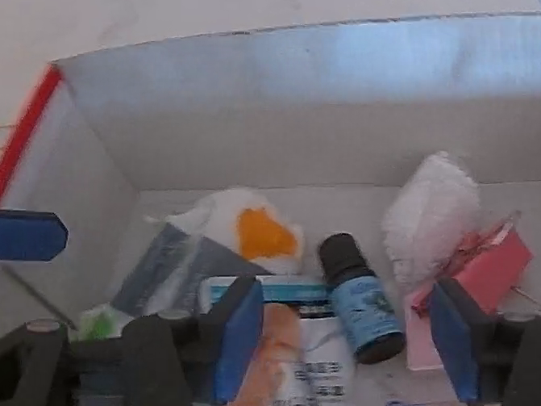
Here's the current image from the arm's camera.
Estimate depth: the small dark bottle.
9.6 inches
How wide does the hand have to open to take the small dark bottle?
0.9 inches
